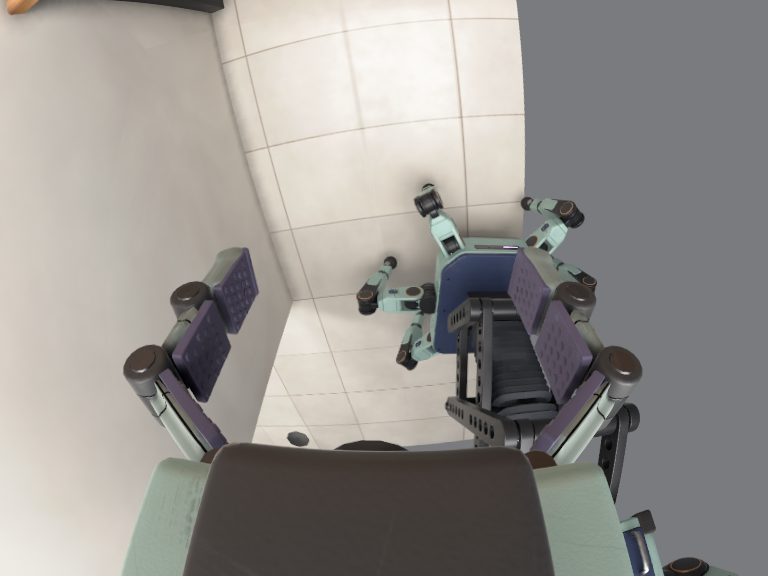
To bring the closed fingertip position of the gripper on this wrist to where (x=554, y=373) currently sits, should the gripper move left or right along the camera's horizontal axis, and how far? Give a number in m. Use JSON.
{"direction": "right", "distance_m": 0.054}

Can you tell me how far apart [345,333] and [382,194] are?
62.3cm

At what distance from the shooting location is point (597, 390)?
0.07m

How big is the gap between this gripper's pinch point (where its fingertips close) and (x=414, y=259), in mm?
1115

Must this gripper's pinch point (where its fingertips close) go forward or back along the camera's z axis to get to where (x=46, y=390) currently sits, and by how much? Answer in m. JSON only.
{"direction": "forward", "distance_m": 0.156}

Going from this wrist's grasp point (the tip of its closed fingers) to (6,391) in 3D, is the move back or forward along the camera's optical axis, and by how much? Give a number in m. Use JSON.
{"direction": "forward", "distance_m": 0.091}

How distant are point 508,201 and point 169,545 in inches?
47.53

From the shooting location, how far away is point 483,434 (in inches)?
22.53

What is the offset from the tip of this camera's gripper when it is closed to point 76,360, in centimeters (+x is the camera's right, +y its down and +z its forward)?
(-43.7, 11.1, 22.1)

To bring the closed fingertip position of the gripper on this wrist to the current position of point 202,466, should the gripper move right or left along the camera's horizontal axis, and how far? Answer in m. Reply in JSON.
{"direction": "left", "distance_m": 0.029}

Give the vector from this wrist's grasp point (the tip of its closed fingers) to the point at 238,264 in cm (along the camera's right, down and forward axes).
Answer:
(-5.4, -0.1, -1.5)

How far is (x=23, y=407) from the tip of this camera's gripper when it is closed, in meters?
0.48

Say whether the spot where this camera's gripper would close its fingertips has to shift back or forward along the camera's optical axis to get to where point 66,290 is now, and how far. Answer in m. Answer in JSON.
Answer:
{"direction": "forward", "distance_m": 0.218}

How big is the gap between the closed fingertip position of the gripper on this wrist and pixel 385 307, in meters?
0.90

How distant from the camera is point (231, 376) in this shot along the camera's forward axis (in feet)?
2.67

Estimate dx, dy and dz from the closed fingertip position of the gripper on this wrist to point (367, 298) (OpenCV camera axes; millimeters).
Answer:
(-48, 38, 886)

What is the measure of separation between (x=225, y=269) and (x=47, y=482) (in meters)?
0.47

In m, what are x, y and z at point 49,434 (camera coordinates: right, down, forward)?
(-0.434, 0.190, 0.282)

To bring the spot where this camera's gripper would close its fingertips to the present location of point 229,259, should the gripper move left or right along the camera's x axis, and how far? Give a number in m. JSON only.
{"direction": "left", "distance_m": 0.058}

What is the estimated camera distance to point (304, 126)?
0.97 m
